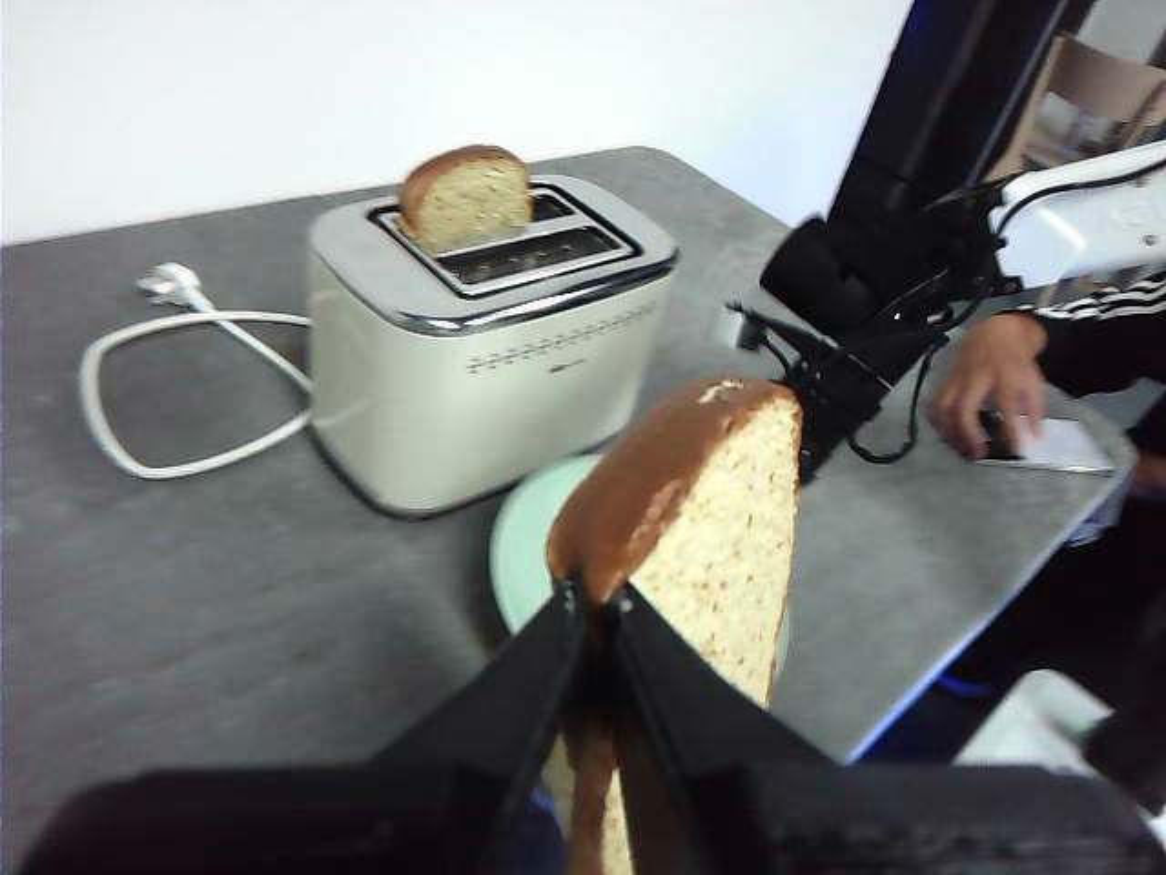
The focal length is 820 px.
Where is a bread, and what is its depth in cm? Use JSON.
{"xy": [467, 195], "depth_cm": 55.6}
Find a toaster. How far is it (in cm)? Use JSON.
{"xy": [480, 363], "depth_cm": 51.0}
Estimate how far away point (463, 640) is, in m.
0.53
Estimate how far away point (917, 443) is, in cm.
80.4
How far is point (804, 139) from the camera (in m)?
1.58
